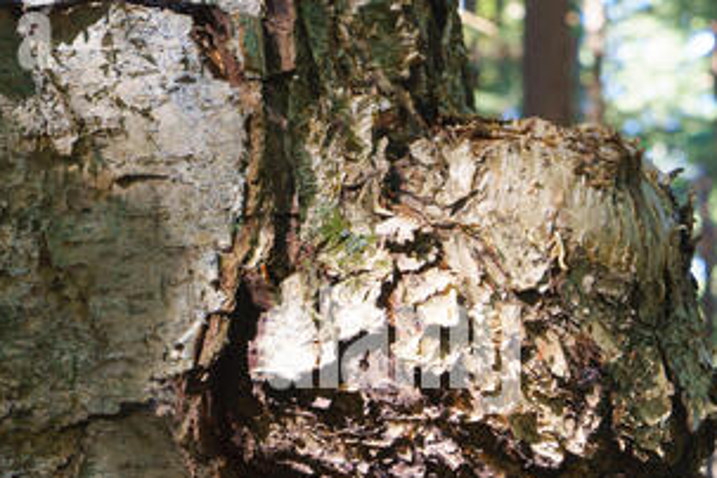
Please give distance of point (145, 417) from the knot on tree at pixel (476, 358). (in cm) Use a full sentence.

In the real scene, point (145, 417) and the knot on tree at pixel (476, 358) are separated by 16.3 centimetres, point to point.

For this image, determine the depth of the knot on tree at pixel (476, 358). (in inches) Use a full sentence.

The knot on tree at pixel (476, 358) has a depth from the camera of 26.6 inches.

